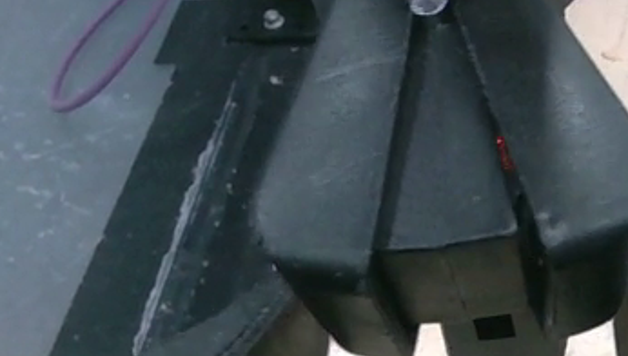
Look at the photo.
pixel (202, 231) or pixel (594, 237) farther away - Pixel (202, 231).
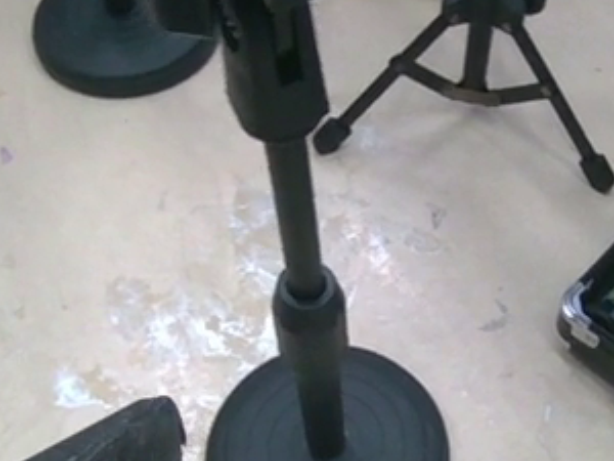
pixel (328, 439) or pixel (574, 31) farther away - Pixel (574, 31).
